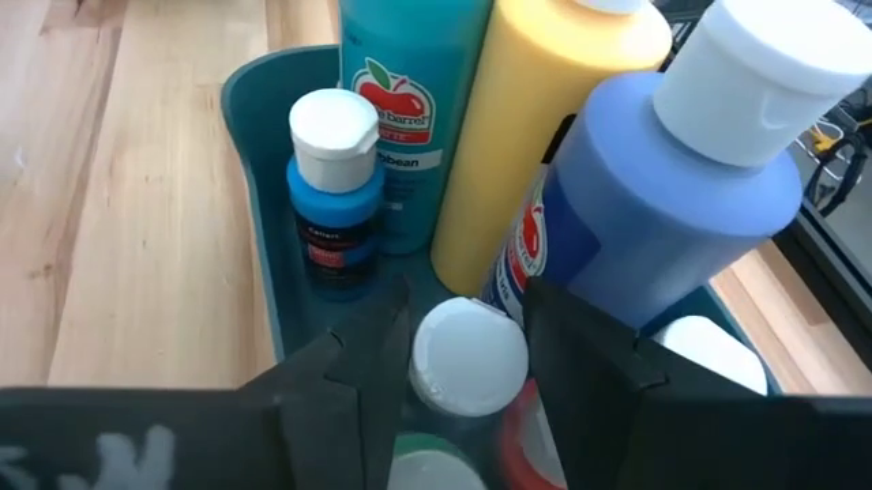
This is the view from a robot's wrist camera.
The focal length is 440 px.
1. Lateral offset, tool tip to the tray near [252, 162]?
Just about 8.6 centimetres to the left.
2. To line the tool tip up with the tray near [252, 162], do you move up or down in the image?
Head up to aim at the tray near [252, 162].
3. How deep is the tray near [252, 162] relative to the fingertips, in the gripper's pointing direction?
The tray near [252, 162]: 8.9 centimetres.
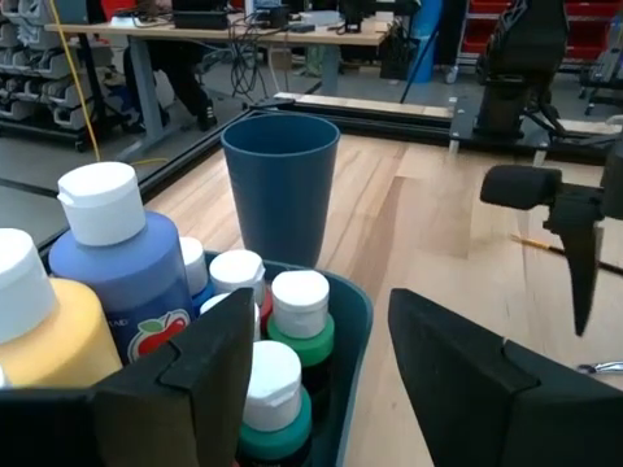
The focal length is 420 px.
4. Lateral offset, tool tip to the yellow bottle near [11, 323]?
Just about 8.4 centimetres to the left.
